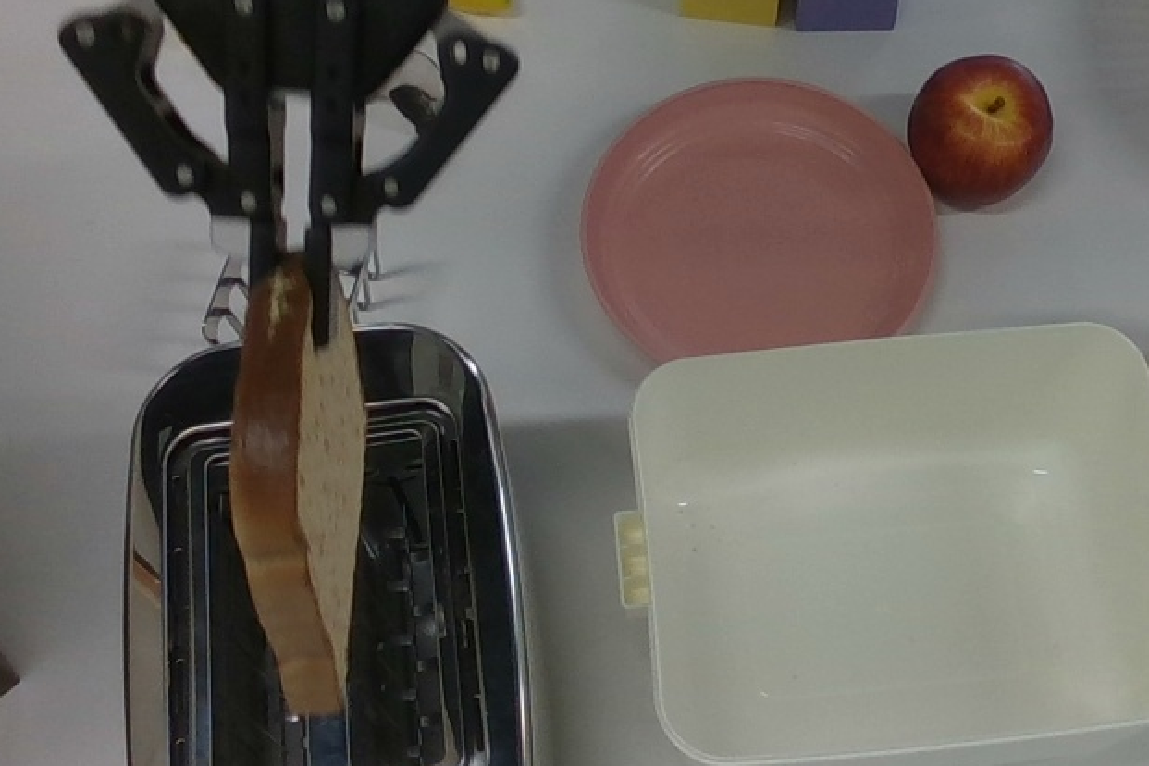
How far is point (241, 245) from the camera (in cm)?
48.5
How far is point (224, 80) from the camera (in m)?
0.466
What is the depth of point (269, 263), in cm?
48.4
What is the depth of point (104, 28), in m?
0.466
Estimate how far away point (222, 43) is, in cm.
46.4
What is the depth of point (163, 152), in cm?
47.3
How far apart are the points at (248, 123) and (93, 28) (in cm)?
5.0
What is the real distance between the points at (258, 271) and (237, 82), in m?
0.055
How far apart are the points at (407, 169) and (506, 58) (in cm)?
4.3
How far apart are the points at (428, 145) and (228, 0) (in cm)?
6.7
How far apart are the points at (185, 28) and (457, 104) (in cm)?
7.9
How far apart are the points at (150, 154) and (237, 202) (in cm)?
2.8
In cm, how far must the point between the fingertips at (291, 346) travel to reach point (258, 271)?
2.8
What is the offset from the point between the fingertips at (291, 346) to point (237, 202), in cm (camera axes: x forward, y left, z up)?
-2.1, 1.0, 4.2
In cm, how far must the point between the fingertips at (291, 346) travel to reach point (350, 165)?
6.0
